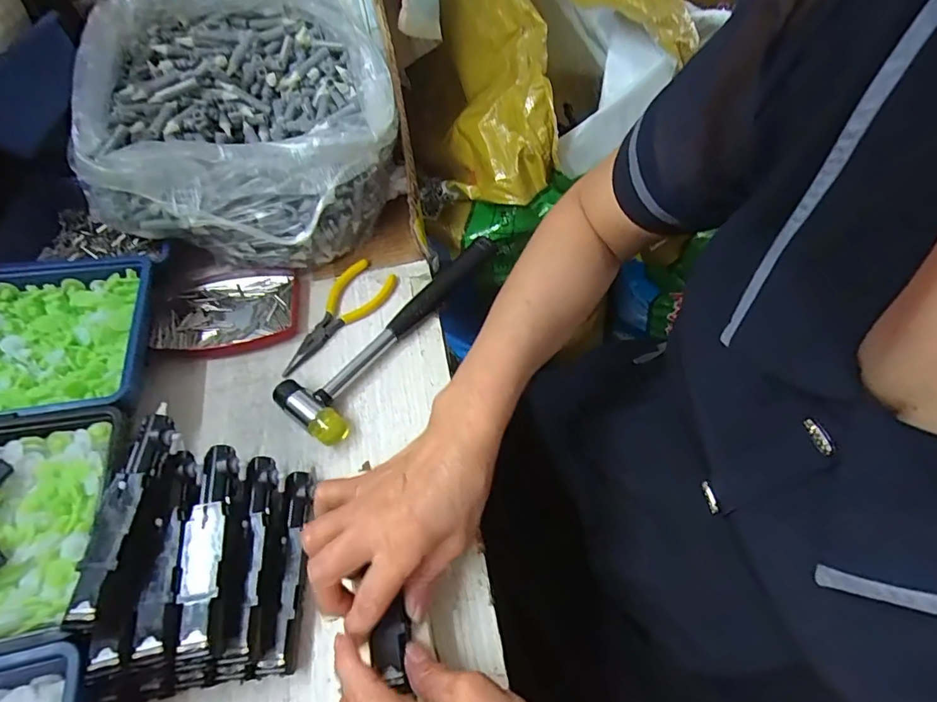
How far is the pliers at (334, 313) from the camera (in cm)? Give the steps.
Opposite edges: (283, 371), (398, 281)
Actual size across the line of sight ~ 12.7 cm
Size in the image = sqrt((398 - 283)**2 + (371 - 281)**2) = 146 px
Focal length ~ 510 px
Distance = focal length * actual size / size in the image = 510 * 12.7 / 146 = 44.4 cm
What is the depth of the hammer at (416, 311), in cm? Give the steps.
Opposite edges: (277, 405), (495, 245)
Actual size across the line of sight ~ 22.8 cm
Size in the image = sqrt((495 - 277)**2 + (405 - 245)**2) = 270 px
Distance = focal length * actual size / size in the image = 510 * 22.8 / 270 = 43.1 cm
